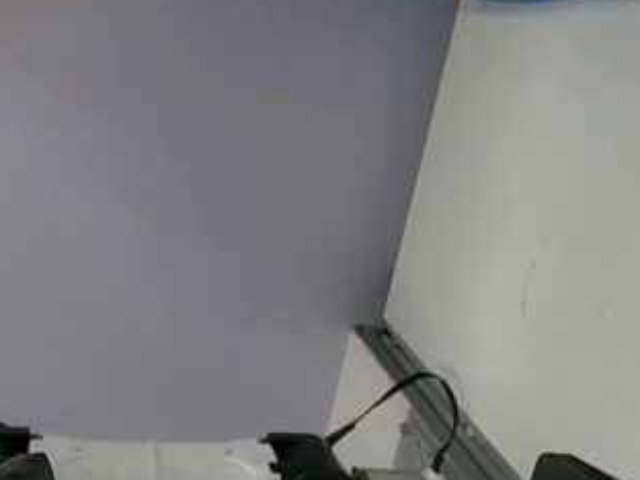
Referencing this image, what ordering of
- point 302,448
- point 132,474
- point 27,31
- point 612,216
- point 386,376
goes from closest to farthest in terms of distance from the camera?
point 612,216 → point 132,474 → point 302,448 → point 27,31 → point 386,376

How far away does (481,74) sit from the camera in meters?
0.756

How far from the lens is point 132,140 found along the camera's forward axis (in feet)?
2.637

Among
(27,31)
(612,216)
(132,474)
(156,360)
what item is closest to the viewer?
(612,216)

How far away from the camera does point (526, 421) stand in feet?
1.982

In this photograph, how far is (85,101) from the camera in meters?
0.783

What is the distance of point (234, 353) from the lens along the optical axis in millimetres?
905

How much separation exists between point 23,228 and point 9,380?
17.2cm

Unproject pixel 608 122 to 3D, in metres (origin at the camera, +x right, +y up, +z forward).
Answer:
(0.195, 0.079, 0.565)

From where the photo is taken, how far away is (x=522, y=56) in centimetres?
68.8

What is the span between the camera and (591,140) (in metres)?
0.580

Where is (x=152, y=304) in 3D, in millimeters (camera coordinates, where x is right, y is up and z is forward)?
(-180, -70, 862)

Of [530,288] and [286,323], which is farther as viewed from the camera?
[286,323]

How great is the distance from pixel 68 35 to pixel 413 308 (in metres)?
0.421

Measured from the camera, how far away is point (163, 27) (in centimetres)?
77.9

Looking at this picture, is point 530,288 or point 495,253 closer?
point 530,288

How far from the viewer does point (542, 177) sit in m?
0.633

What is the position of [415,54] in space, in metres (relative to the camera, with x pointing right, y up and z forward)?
(0.095, 0.184, 0.843)

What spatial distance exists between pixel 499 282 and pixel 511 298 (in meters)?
0.025

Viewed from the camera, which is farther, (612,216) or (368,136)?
(368,136)

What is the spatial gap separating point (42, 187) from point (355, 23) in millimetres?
347

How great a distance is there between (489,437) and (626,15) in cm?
33.1

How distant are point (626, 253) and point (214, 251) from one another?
1.495 ft
